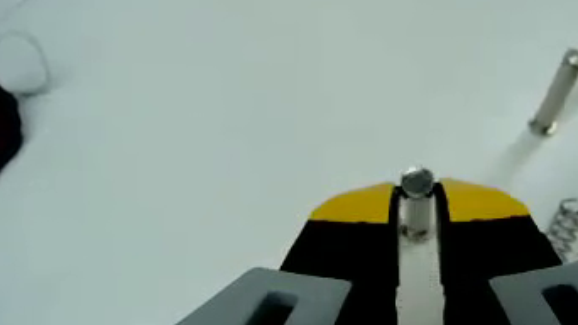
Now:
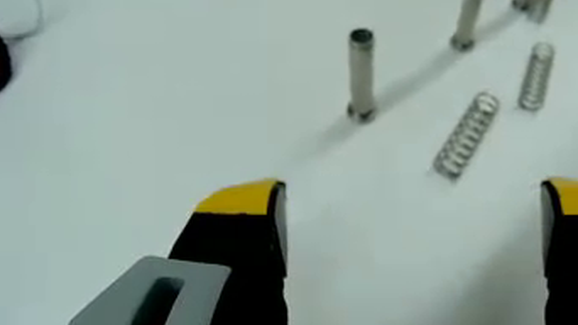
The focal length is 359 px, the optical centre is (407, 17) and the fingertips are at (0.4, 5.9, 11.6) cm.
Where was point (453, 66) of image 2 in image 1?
[535, 156]
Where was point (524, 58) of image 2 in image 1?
out of view
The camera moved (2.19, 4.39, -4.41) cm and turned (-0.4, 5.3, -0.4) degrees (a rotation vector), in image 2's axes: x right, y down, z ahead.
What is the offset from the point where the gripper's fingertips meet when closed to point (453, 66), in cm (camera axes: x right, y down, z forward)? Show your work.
Match in image 1: (535, 156)
Lens distortion: too large to triangulate
Depth ≈ 22.8 cm
Right of the camera = (x - centre x) × depth / focal length = (453 - 407) × 22.8 / 359 = 2.9 cm
Down from the camera = (y - centre y) × depth / focal length = (66 - 17) × 22.8 / 359 = 3.1 cm
Offset = (right, down, depth) - fingertips = (2.9, 3.1, 22.8) - (0.4, 5.9, 11.6) = (2.5, -2.8, 11.2) cm
Is that point where the fingertips would close? no
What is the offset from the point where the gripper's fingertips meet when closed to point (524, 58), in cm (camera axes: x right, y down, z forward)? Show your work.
Match in image 1: out of view, so can't triangulate
Depth ≈ 23.9 cm
Right of the camera ≈ 8.1 cm
Down from the camera ≈ 2.8 cm
Offset = (right, down, depth) - fingertips = (8.1, 2.8, 23.9) - (0.4, 5.9, 11.6) = (7.7, -3.1, 12.3) cm
Is that point where the fingertips would close? no
